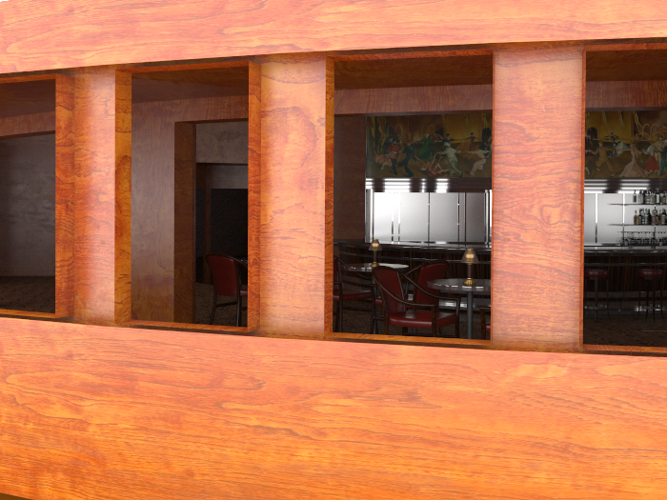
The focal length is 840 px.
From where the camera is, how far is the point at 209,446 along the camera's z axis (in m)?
4.54

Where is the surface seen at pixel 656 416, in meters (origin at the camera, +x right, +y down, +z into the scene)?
(1.48, 0.76, 3.96)

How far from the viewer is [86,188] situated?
197 inches

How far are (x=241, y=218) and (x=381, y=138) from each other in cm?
1331

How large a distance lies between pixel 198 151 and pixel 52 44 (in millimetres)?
10480

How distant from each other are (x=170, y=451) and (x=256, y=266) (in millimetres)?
1117

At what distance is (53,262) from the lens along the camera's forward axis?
1491cm

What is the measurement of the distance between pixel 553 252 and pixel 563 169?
417 millimetres

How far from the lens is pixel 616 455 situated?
3999mm

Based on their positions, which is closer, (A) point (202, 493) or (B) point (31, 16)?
(A) point (202, 493)

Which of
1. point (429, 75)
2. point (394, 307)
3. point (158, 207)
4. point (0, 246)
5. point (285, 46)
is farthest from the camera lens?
point (0, 246)

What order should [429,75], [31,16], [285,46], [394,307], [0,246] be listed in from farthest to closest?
[0,246], [394,307], [429,75], [31,16], [285,46]

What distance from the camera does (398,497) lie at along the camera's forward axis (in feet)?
13.9

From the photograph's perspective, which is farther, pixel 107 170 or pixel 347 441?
pixel 107 170

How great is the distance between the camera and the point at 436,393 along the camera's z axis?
4.16 m

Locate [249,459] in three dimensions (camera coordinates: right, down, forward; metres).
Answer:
(-0.44, 1.10, 4.46)

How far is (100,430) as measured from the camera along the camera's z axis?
4775 mm

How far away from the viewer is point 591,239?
635 inches

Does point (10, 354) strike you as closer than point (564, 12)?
No

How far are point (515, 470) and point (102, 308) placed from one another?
2519mm

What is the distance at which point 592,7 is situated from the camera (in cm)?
391

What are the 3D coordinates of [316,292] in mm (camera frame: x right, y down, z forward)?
(-90, 228, 4528)

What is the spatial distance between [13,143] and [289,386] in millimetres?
11944
